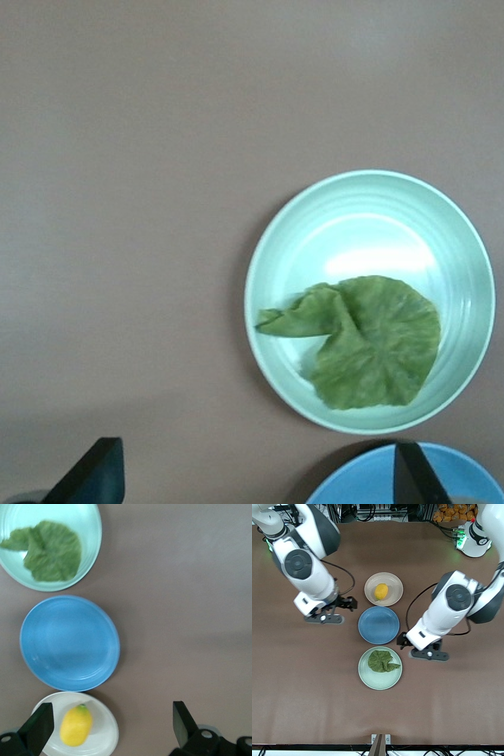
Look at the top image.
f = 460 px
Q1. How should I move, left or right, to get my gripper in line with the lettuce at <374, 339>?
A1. right

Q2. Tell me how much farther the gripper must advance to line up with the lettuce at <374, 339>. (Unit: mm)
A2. 192 millimeters

